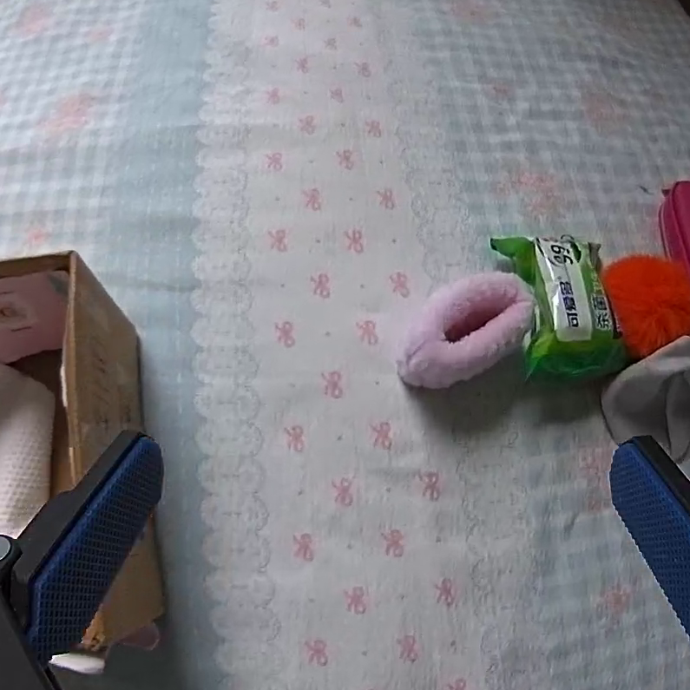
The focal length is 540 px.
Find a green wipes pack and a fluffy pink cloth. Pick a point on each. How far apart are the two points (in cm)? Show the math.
Green wipes pack: pixel (574, 339), depth ≈ 27.3 cm
Fluffy pink cloth: pixel (473, 320), depth ≈ 28.0 cm
Gap across the image ≈ 5.5 cm
Depth gap = 28.0 - 27.3 = 0.7 cm
Straight-line distance = sqrt(gap across the image^2 + depth gap^2) = sqrt(5.5^2 + 0.7^2) = 5.5 cm
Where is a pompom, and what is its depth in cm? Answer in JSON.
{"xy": [651, 292], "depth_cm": 28.6}
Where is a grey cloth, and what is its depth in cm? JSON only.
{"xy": [675, 391], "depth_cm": 27.7}
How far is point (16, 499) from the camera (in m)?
0.222
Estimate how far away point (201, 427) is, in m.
0.279
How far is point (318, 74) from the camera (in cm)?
39.0
